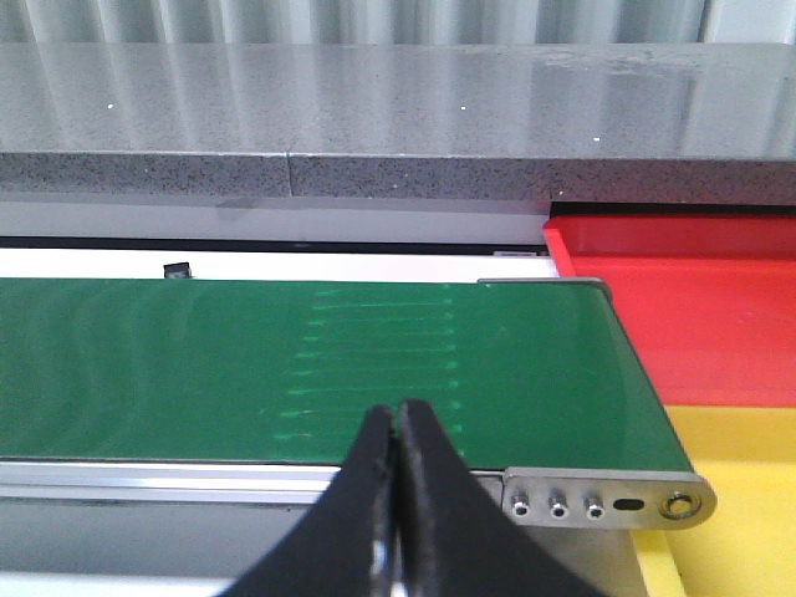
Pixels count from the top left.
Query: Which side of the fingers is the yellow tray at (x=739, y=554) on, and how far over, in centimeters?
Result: right: 15.4 centimeters
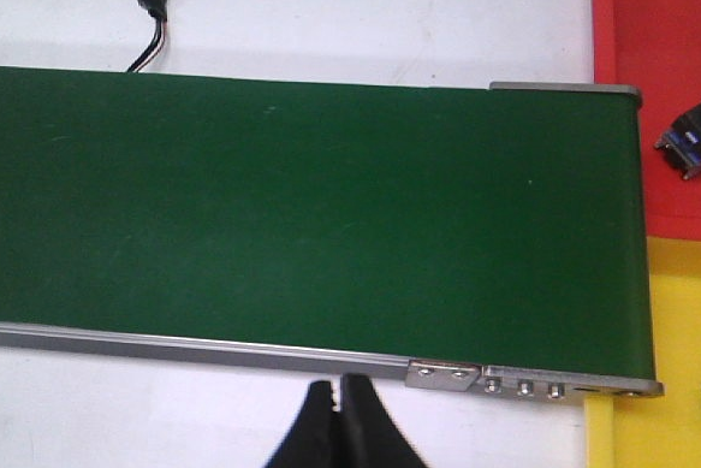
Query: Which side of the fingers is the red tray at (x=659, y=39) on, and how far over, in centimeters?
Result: right: 21.5 centimeters
